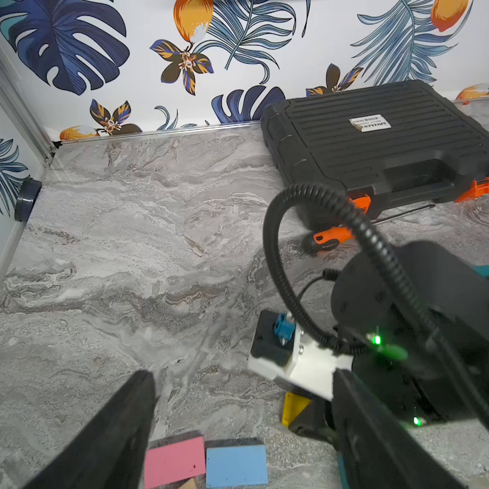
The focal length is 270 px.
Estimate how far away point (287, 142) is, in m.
0.48
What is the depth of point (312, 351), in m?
0.22
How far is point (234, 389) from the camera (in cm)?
32.2
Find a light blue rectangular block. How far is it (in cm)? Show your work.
Position in the image: (236, 463)
Opposite edges: (206, 468), (267, 464)
Size in the image = √((267 - 206)² + (468 - 464)²) = 61 px
Physical size ≈ 6.1 cm
Distance from the camera = focal length × physical size / size in the image = 270 × 6.1 / 61 = 27.0 cm
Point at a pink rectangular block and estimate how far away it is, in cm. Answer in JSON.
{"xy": [175, 461], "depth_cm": 27.7}
